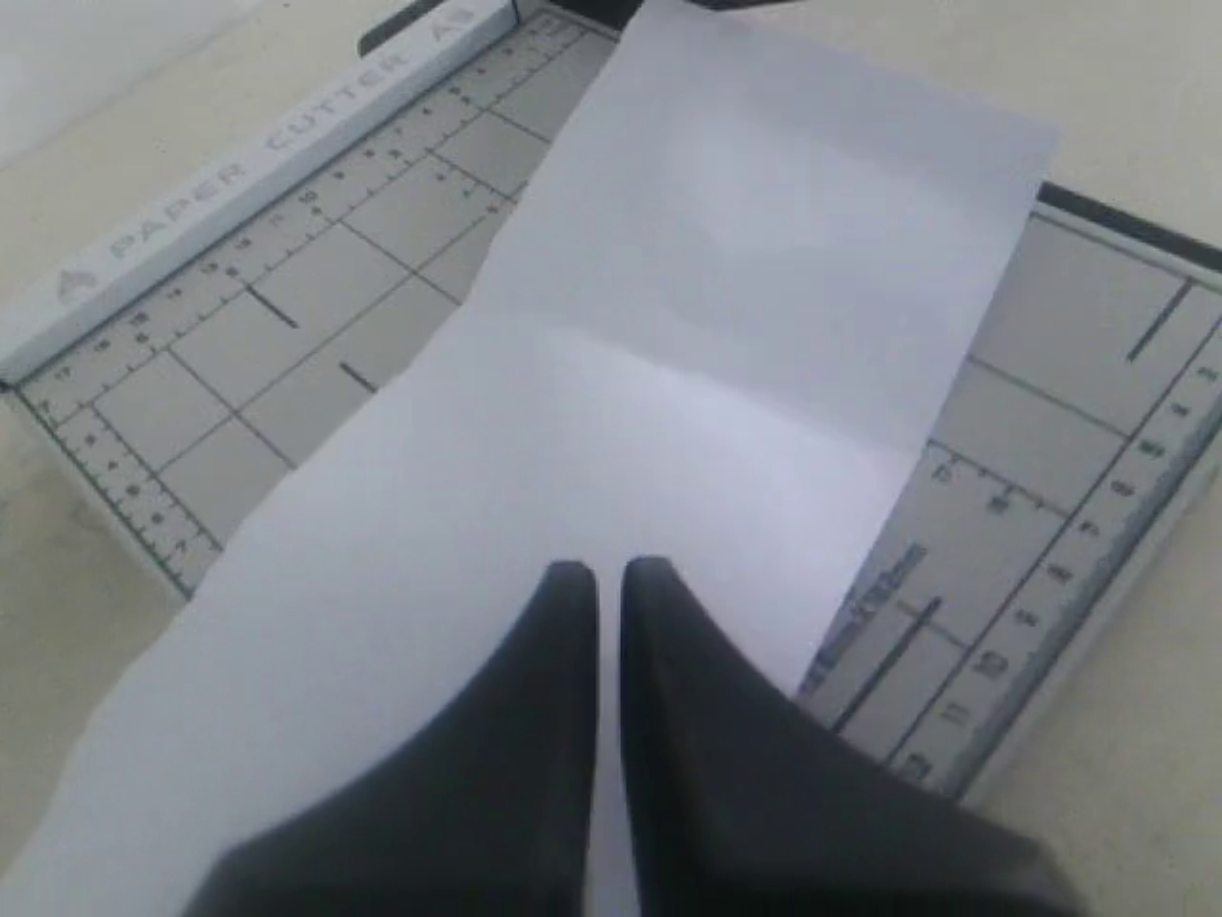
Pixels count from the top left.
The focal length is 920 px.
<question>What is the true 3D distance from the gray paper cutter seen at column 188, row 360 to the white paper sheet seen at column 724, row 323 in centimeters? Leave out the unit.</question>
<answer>12.2</answer>
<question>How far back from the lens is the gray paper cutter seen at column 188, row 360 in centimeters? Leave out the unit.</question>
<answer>21.1</answer>
